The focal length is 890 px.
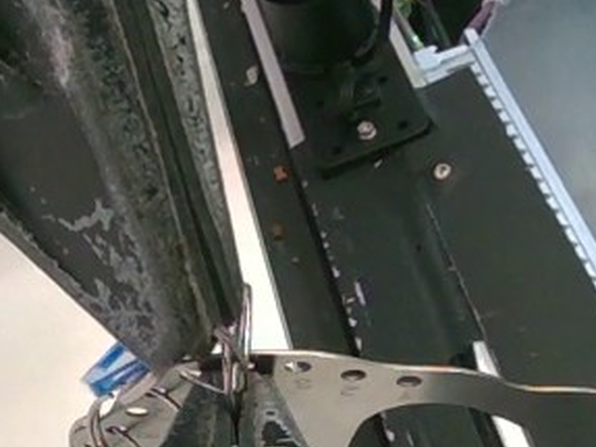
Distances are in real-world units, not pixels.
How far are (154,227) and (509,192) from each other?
403 mm

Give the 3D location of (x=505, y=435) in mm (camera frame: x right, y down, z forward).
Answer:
(94, 97, 408)

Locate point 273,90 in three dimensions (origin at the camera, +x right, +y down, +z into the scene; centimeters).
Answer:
(-1.7, -8.5, 58.4)

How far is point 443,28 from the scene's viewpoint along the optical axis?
57.1cm

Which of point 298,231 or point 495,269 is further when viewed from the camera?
point 298,231

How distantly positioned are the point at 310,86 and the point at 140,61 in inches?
18.52

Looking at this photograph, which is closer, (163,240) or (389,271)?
(163,240)

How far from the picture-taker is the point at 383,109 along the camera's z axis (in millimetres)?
534

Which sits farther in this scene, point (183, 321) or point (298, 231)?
point (298, 231)

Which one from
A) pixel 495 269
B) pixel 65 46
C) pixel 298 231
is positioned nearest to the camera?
pixel 65 46

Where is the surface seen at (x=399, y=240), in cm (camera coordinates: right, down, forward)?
(5.4, 1.0, 48.6)

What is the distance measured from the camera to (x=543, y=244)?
0.459m

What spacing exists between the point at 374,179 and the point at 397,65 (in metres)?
0.081

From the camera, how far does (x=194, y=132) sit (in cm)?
10.3

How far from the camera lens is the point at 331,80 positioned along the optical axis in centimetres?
55.7

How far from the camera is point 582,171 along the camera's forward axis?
0.481 m

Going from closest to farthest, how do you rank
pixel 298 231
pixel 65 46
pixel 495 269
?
1. pixel 65 46
2. pixel 495 269
3. pixel 298 231

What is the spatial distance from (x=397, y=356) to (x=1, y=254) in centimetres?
27.6

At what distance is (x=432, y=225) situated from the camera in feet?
1.590

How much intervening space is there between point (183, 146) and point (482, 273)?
1.228 feet

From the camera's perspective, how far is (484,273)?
459mm

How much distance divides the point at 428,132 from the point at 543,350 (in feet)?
0.501

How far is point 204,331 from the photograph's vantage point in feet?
0.356
